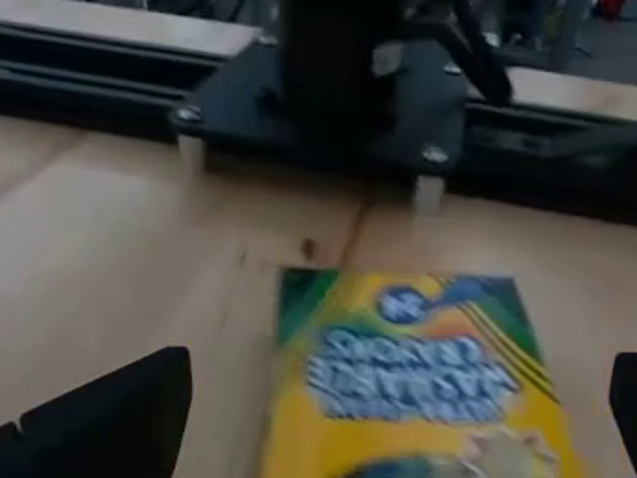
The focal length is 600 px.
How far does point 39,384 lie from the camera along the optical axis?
0.579 feet

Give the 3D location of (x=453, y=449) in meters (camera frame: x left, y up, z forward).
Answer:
(-0.030, -0.047, 0.129)

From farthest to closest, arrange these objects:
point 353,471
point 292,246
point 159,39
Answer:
point 159,39 > point 292,246 > point 353,471

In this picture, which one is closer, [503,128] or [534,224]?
[534,224]

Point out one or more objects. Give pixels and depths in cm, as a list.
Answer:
- yellow-green crayon box (420,442): 13.1 cm

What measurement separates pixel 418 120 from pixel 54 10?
311 millimetres

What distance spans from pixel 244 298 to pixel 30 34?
24.1 cm

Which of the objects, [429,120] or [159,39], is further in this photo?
[159,39]

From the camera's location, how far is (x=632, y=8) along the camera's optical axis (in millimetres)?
3287

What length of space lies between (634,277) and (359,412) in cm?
15.1

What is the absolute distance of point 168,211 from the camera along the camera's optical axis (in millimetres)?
254

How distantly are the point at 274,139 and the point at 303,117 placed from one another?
23 mm

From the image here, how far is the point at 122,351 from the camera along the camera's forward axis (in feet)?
0.616

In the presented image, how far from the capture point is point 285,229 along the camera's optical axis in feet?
0.806

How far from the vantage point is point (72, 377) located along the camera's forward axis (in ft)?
0.586

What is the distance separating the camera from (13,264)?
0.221 meters

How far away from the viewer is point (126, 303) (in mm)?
207

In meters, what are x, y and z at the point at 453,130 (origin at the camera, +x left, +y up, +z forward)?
(-0.061, 0.049, 0.270)
